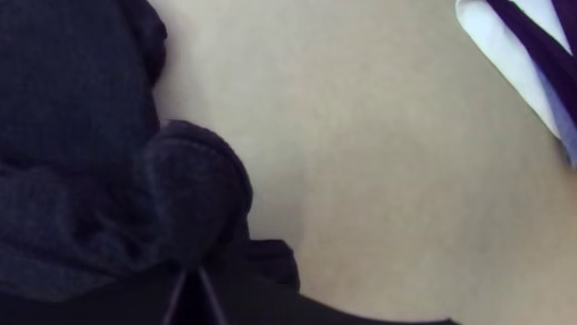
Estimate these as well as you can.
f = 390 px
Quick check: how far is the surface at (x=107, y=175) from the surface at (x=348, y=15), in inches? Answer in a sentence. The 3D distance between the surface at (x=107, y=175) and the surface at (x=348, y=15) comes to 7.2 in.
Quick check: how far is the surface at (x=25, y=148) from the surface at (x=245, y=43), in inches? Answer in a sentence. The 3D distance between the surface at (x=25, y=148) and the surface at (x=245, y=43) comes to 5.8 in.
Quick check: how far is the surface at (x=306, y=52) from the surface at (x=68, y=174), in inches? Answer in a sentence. The 3D distance between the surface at (x=306, y=52) and the surface at (x=68, y=174) comes to 6.2 in.
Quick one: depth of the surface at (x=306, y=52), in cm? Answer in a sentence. The range from the camera to the surface at (x=306, y=52) is 23.7 cm.
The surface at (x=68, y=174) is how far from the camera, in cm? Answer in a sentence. In this image, the depth of the surface at (x=68, y=174) is roughly 17.5 cm.
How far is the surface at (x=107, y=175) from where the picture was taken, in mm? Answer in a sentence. From the viewpoint of this photo, the surface at (x=107, y=175) is 177 mm away.
